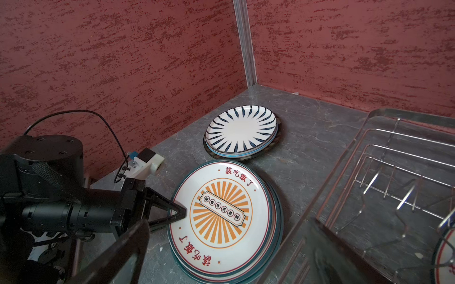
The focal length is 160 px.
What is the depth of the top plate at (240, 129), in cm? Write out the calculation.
True size ≈ 20.4 cm
Edge pixels: (205, 140), (275, 118)
Size in pixels = √((275 − 205)² + (140 − 118)²) = 73 px
Distance = focal length × true size ÷ size in pixels = 160 × 20.4 ÷ 73 = 44.7 cm
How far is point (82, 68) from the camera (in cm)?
43.1
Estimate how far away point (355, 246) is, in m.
0.229
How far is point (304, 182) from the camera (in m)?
0.320
